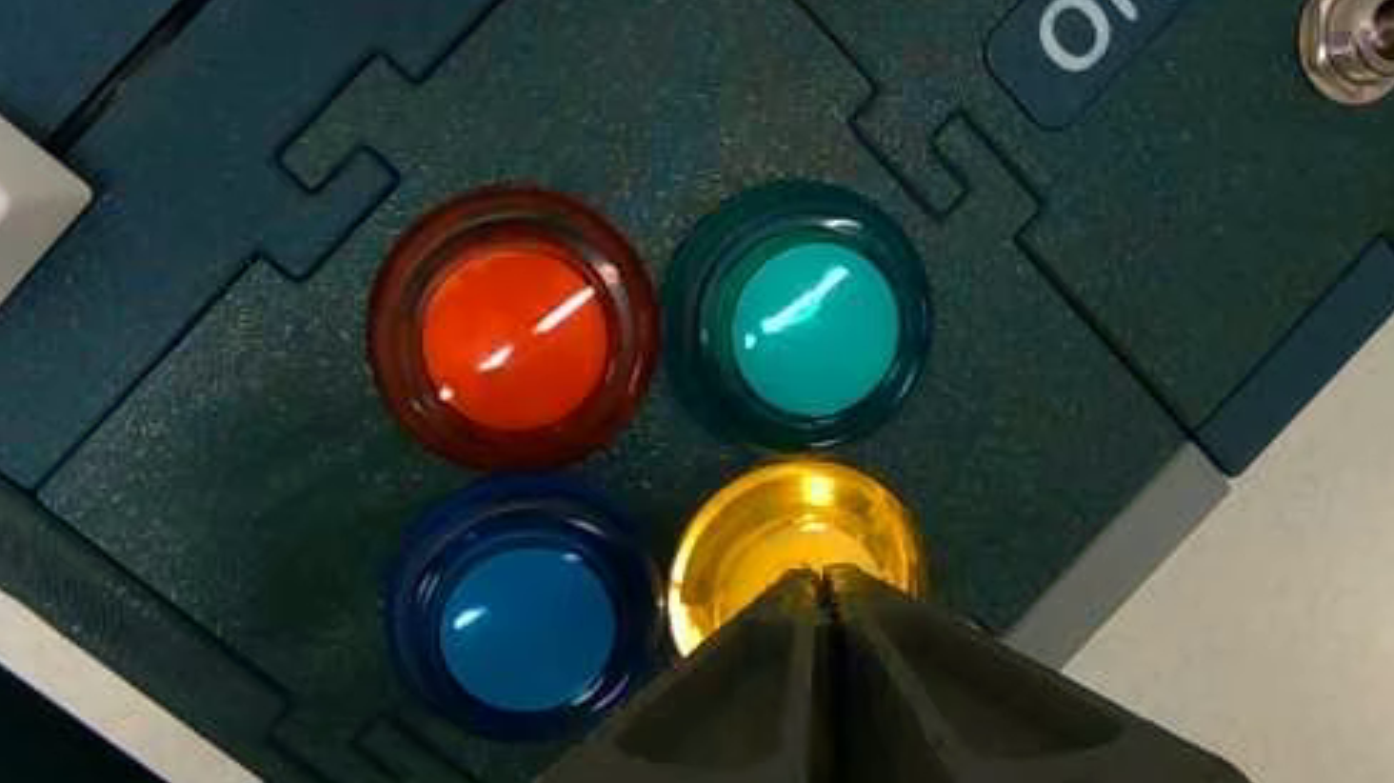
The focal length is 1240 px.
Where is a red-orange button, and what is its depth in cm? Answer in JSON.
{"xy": [512, 304], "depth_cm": 13.3}
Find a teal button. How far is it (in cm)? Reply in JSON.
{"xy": [815, 338], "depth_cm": 14.0}
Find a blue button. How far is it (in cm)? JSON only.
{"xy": [527, 612], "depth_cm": 14.0}
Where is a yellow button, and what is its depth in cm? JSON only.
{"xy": [806, 512], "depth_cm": 14.9}
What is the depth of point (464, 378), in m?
0.134
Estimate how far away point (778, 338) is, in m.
0.139
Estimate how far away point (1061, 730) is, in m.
0.091
